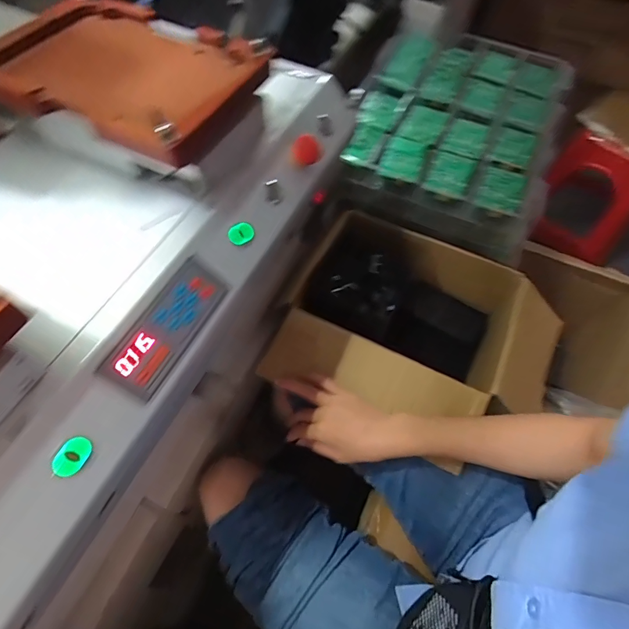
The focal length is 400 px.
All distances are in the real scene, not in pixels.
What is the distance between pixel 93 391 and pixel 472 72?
0.818 m

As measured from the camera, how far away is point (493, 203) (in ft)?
1.944

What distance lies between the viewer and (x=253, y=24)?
504 mm

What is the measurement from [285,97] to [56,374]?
0.344 m

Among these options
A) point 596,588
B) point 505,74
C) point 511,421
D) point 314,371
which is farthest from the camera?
point 505,74

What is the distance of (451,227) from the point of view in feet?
2.079

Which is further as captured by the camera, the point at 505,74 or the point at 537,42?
the point at 537,42

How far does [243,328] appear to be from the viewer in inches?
24.19

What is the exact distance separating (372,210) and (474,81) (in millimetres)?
326

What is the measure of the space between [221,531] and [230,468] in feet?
0.269

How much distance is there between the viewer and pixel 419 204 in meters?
0.630

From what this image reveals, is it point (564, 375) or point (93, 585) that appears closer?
point (93, 585)

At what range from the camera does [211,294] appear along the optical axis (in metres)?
0.332

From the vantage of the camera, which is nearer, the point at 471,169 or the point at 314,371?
the point at 314,371

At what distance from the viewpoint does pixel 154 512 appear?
533 mm

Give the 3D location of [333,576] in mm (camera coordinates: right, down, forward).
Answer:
(24, 321, 484)

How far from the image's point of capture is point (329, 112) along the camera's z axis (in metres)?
0.444

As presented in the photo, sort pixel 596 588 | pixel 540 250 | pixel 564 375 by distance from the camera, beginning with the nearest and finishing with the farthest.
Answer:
pixel 596 588, pixel 540 250, pixel 564 375

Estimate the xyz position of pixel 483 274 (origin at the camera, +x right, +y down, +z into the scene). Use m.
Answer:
(0.273, -0.065, 0.638)

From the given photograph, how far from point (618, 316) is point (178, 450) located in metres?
1.060

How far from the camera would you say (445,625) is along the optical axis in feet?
1.235

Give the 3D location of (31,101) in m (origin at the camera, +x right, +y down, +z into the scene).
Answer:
(-0.232, -0.174, 0.324)

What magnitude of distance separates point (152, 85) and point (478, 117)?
55.8 centimetres
